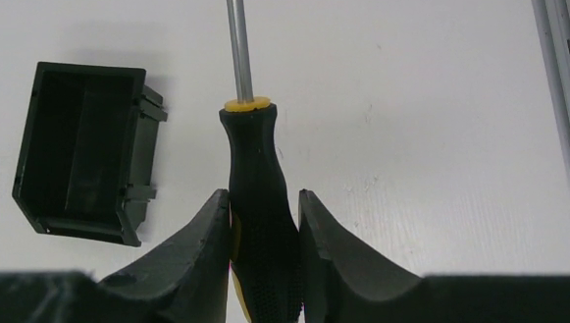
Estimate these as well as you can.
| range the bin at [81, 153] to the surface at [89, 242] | 10.3 cm |
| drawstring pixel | Can't see any drawstring |
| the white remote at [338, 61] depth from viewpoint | No white remote in view |
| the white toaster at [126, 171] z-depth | Not visible |
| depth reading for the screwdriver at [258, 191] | 12.9 cm |
